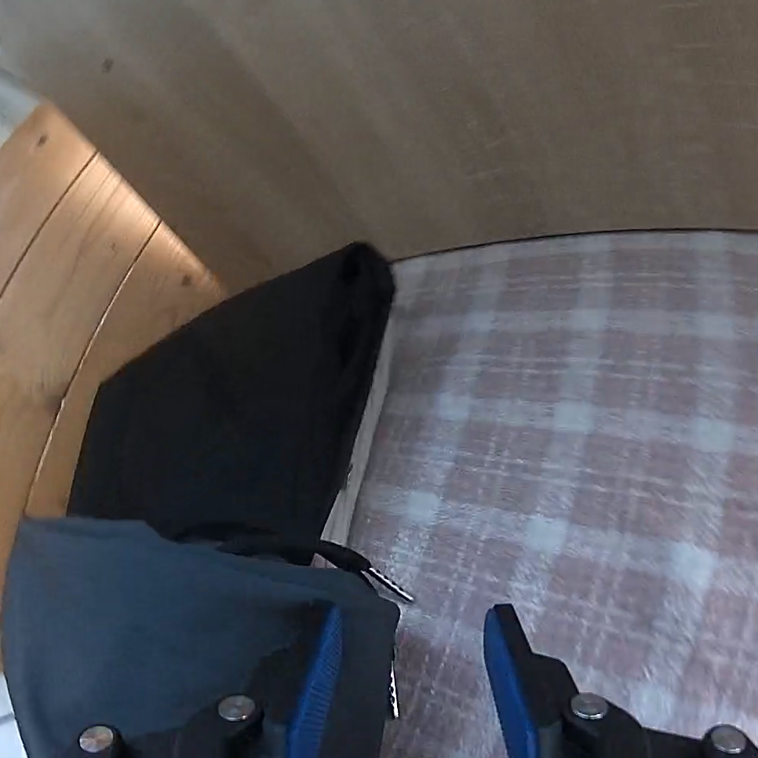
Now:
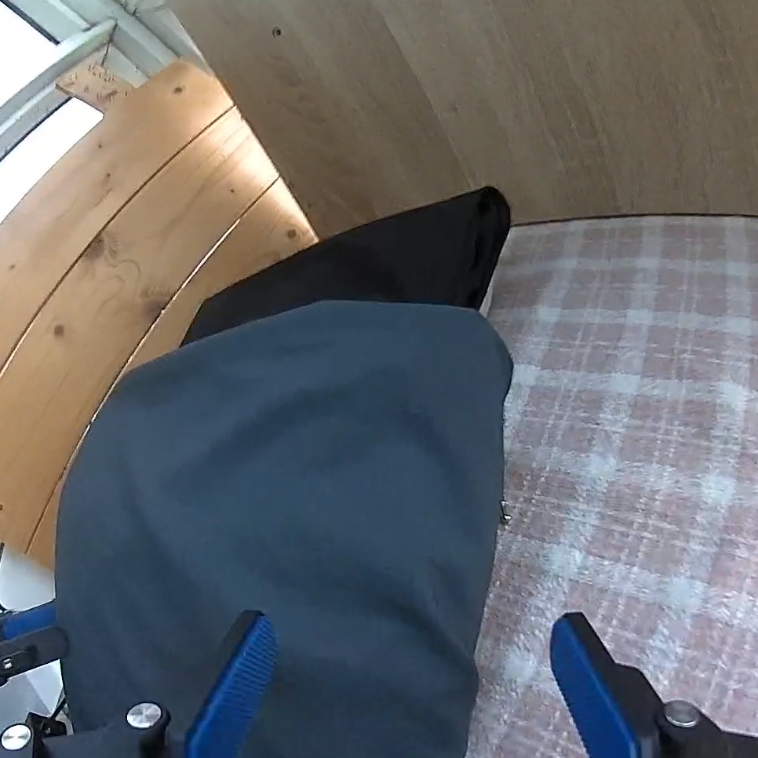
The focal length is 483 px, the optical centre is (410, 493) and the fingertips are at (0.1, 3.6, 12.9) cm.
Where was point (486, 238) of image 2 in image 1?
[359, 316]
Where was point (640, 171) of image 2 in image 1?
[573, 174]
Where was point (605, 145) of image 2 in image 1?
[519, 145]
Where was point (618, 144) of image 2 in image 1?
[538, 142]
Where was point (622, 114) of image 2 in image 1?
[538, 103]
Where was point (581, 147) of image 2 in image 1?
[487, 151]
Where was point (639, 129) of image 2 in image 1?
[565, 117]
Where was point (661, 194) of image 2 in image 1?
[606, 203]
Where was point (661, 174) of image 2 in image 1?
[604, 176]
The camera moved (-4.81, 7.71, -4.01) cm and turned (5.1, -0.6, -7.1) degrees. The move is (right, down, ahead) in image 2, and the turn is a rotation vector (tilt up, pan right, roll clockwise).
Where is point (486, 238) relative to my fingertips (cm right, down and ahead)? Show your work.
Same point in image 1: (359, 316)
Lens distortion: too large to triangulate
Depth ~ 21.4 cm
Right of the camera ~ 3.7 cm
Down from the camera ~ -12.6 cm
From the fingertips = (right, down, depth) - fingertips = (3.7, -12.6, 21.4) - (0.1, 3.6, 12.9) = (3.6, -16.2, 8.5) cm
If I closed now, would that point be between the fingertips? no
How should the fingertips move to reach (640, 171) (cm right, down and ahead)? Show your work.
Same point in image 1: (573, 174)
Lens distortion: too large to triangulate
Depth ~ 20.1 cm
Right of the camera ~ 12.8 cm
Down from the camera ~ -17.9 cm
From the fingertips = (right, down, depth) - fingertips = (12.8, -17.9, 20.1) - (0.1, 3.6, 12.9) = (12.7, -21.5, 7.2) cm
If I closed now, would that point be between the fingertips? no
